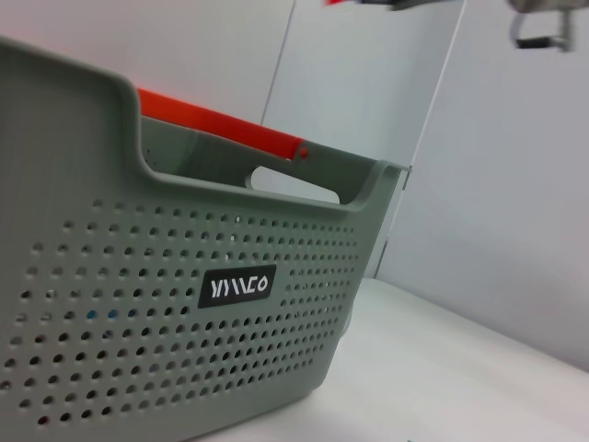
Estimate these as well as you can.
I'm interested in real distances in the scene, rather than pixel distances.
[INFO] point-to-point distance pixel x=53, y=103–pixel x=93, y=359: 11.9 centimetres
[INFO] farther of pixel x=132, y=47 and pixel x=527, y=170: pixel x=527, y=170
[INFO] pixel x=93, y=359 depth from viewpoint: 26.0 centimetres
